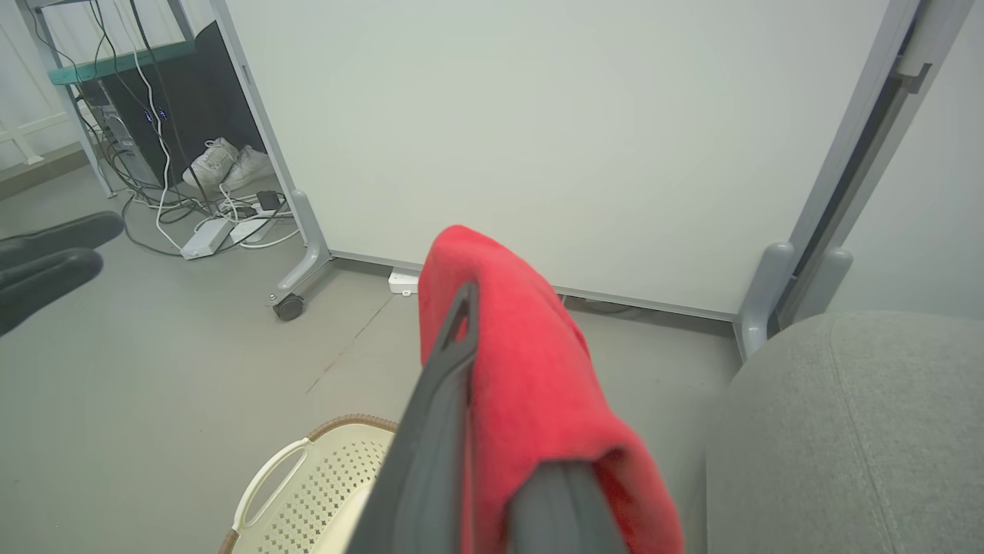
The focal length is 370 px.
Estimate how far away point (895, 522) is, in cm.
19.7
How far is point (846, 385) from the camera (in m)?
0.275
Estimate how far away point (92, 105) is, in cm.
129.2
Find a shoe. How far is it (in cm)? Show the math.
Pixel: (213, 164)
Edges: (199, 181), (228, 141)
Span in pixels = sqrt((228 - 199)^2 + (181 - 141)^2) = 49 px
Actual span ≈ 18.7 cm
Distance from the camera = focal length * actual span / span in pixels = 370 * 18.7 / 49 = 141.2 cm
